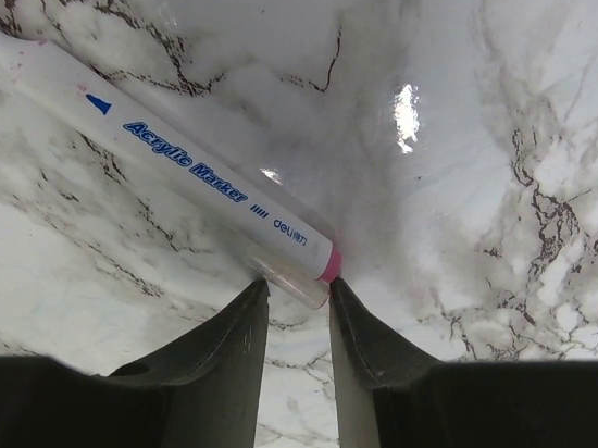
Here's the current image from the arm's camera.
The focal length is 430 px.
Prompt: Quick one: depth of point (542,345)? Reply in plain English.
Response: The camera sees point (542,345) at a depth of 7.4 inches.

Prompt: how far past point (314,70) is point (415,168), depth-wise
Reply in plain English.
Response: With point (314,70) set to zero depth, point (415,168) sits at 0.8 inches.

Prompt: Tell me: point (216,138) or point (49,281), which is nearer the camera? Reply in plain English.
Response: Comparing how far point (216,138) and point (49,281) are from the camera, the nearer is point (216,138).

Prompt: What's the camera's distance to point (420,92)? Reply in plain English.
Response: From where the picture was taken, point (420,92) is about 3.9 inches away.

